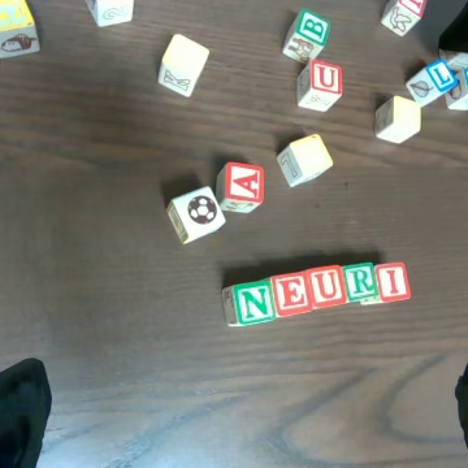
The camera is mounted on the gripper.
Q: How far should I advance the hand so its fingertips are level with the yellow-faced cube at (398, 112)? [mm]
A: 325 millimeters.
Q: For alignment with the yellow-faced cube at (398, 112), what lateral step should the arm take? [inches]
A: Right: 5.3 inches.
